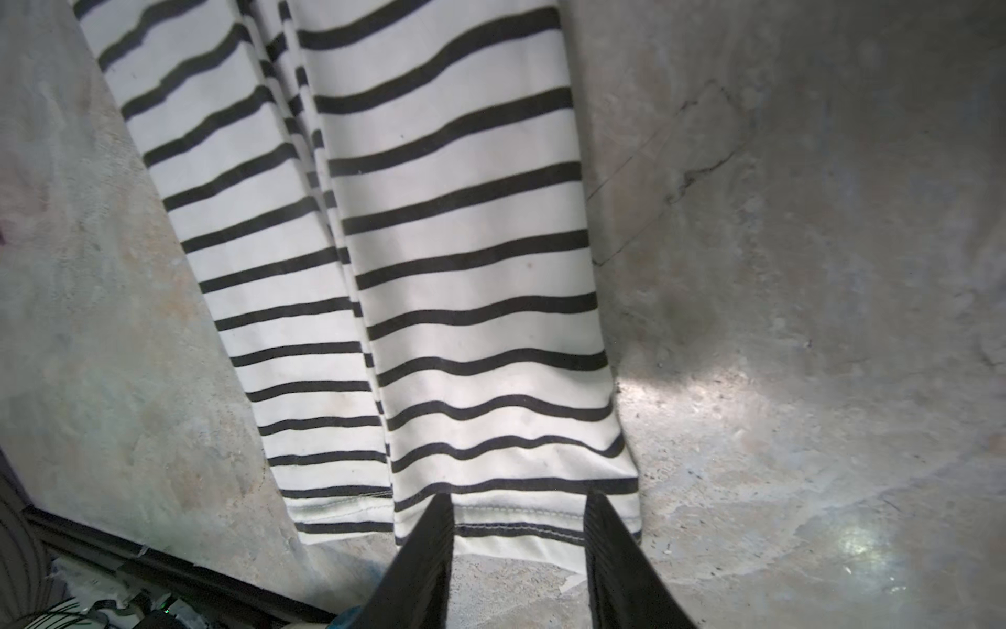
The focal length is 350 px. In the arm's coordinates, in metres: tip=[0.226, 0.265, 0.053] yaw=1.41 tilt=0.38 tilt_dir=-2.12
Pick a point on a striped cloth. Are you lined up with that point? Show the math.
Striped cloth: pixel (354, 138)
Spot straight below the gripper: (554, 408)
Error right in the image ~ -0.076 m
Error up in the image ~ 0.092 m
Image right, in the arm's axes = (cos(yaw), sin(yaw)) = (cos(1.41), sin(1.41)) = (0.160, 0.987)
Image up, in the arm's axes = (-sin(yaw), cos(yaw)) = (-0.987, 0.160)
Move = error right * image right + error up * image up = -0.076 * (0.160, 0.987) + 0.092 * (-0.987, 0.160) = (-0.103, -0.060) m
New position = tip + move = (0.226, 0.265) + (-0.103, -0.060) = (0.123, 0.205) m
Distance to move = sqrt((-0.103)**2 + (-0.060)**2) = 0.119 m
Lined up (within 0.02 m)? 0.119 >= 0.02, so no
